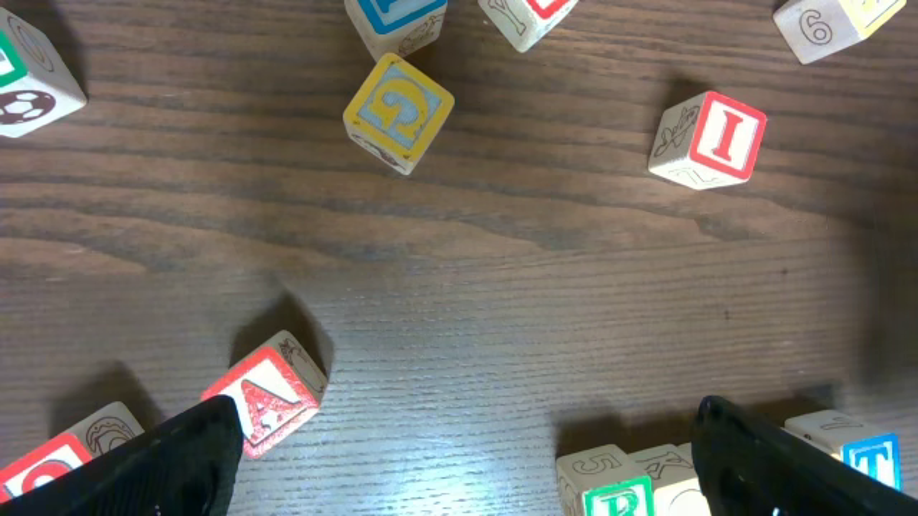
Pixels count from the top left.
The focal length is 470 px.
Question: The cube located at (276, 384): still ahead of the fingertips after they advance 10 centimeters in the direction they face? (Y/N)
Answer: N

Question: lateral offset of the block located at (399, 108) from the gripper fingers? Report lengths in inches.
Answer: 0.9 inches left

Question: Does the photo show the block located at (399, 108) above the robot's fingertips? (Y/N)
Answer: Y

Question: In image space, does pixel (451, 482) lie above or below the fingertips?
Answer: Below

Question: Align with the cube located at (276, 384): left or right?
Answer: Left

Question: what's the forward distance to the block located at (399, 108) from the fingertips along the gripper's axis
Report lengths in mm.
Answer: Roughly 102 millimeters

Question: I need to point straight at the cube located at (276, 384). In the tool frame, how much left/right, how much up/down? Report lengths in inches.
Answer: 2.5 inches left and 1.5 inches down

